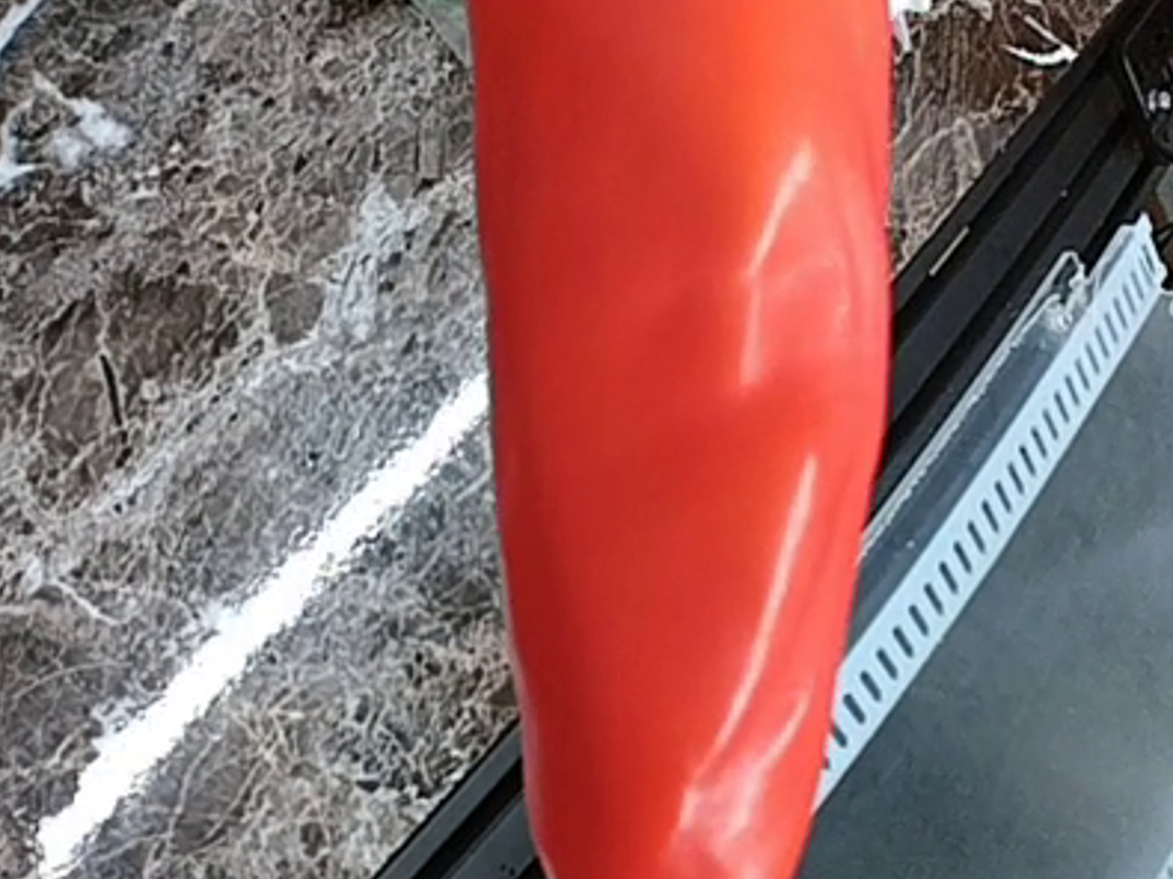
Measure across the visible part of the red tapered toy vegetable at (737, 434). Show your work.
Physical size ≈ 3.0 cm
Edge pixels: (494, 437), (880, 433)
Size in pixels = sqrt((880 - 494)^2 + (437 - 433)^2) = 386 px
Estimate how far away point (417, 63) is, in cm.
24.8
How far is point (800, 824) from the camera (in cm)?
8.1
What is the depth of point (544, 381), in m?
0.075
